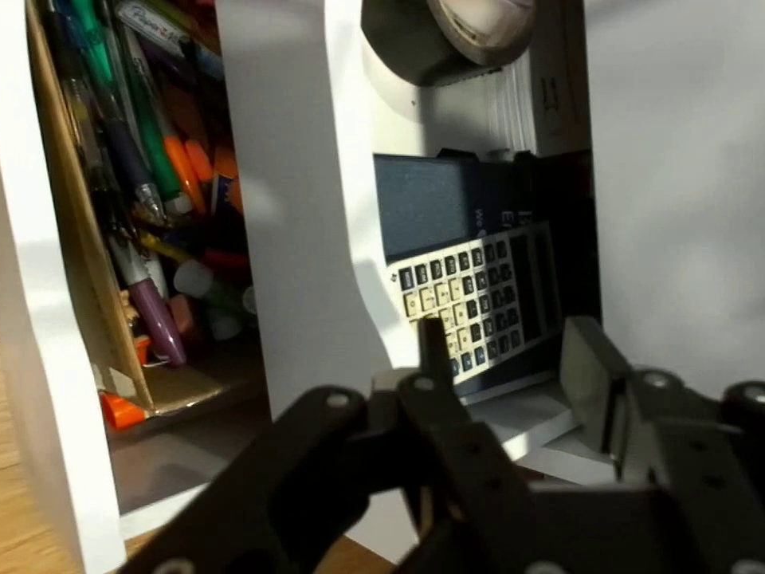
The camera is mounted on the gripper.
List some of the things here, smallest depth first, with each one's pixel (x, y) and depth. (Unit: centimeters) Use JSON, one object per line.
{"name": "black round device", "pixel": [424, 43], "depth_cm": 29.3}
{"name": "green pen", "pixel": [97, 58], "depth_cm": 31.4}
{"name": "purple pen", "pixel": [144, 295], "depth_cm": 31.5}
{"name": "white calculator", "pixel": [495, 296], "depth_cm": 32.3}
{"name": "purple pen", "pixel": [153, 53], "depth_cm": 34.0}
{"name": "green pen", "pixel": [168, 182], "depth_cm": 34.1}
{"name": "orange plastic object", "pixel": [225, 159], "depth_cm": 34.7}
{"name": "orange plastic object", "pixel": [120, 414], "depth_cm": 34.9}
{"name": "orange plastic object", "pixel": [178, 155], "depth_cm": 35.1}
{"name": "orange plastic object", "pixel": [199, 160], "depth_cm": 35.6}

